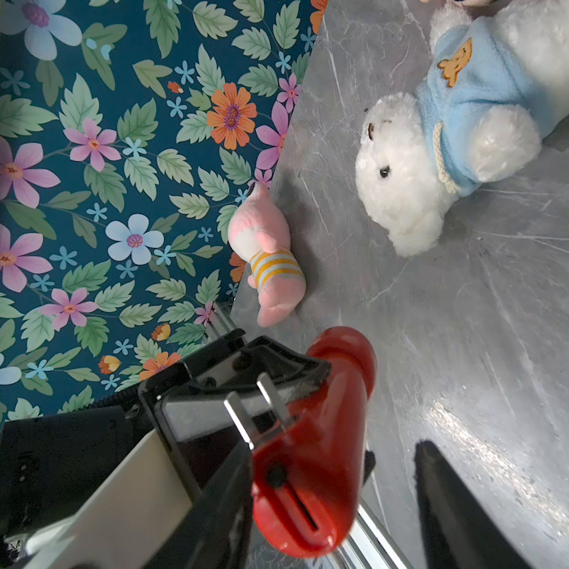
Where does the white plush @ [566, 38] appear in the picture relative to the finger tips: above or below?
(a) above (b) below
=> a
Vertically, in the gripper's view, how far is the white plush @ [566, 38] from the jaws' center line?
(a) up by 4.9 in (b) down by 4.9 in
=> a
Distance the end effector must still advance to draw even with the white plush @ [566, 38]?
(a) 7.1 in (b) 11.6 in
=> a
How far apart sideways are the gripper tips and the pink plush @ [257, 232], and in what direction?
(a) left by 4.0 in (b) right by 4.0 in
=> a
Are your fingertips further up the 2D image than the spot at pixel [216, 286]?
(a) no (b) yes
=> a
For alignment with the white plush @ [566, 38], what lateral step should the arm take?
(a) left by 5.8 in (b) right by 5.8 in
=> b
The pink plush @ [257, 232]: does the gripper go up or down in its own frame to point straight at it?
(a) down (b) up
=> a
